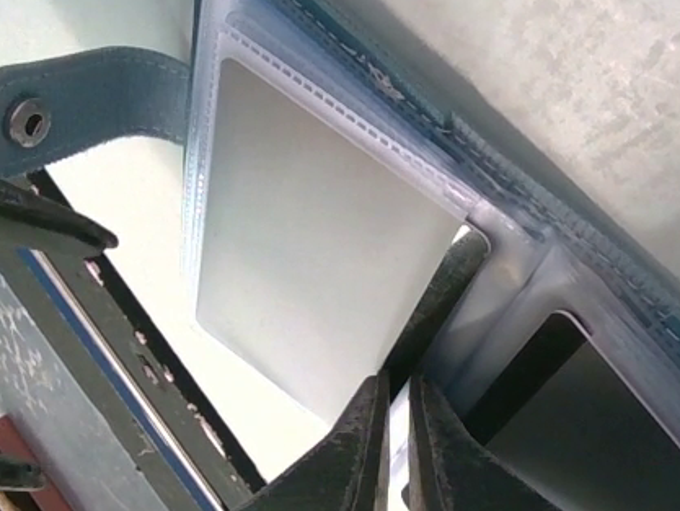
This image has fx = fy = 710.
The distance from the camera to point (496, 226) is 10.3 centimetres.
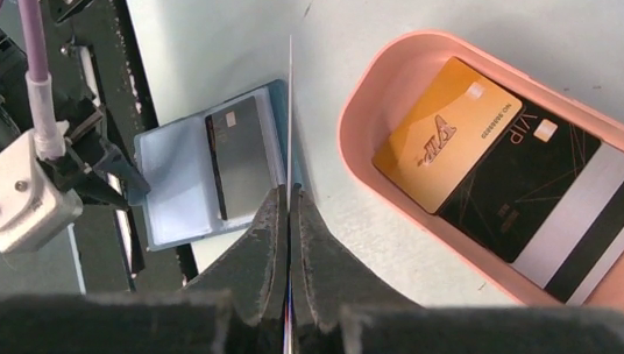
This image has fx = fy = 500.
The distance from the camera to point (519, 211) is 29.4 centimetres.
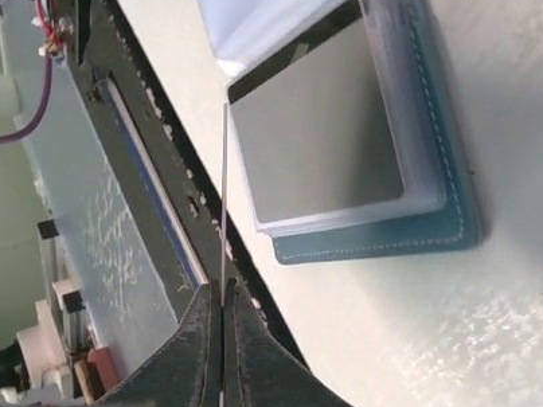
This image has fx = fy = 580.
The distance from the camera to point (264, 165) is 21.4 centimetres.
